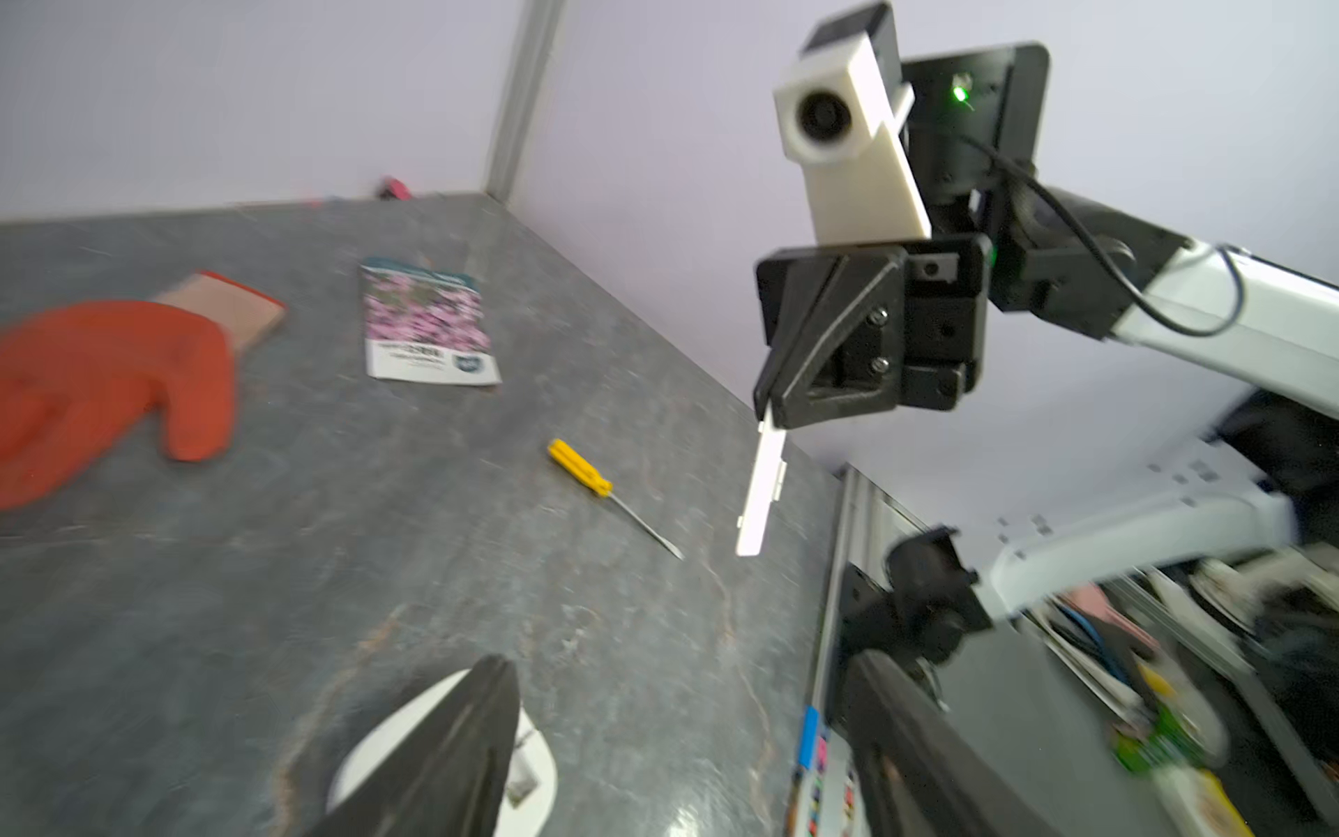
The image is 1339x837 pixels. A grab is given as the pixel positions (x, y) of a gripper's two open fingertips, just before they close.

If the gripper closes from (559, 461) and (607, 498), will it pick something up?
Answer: No

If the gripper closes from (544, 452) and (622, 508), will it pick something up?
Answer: Yes

